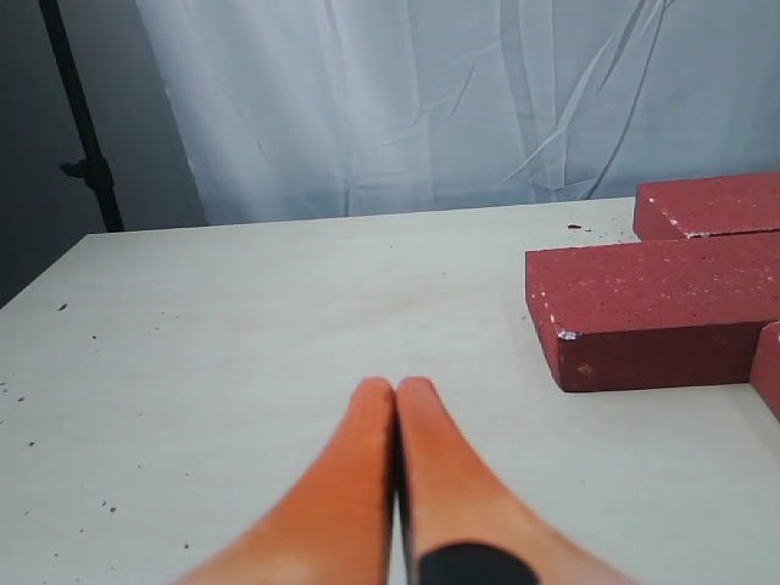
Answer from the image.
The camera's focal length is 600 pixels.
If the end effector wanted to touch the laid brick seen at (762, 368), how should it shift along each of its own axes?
Shift 9.1 in right, 4.8 in down and 9.1 in forward.
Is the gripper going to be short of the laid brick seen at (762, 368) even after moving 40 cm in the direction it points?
No
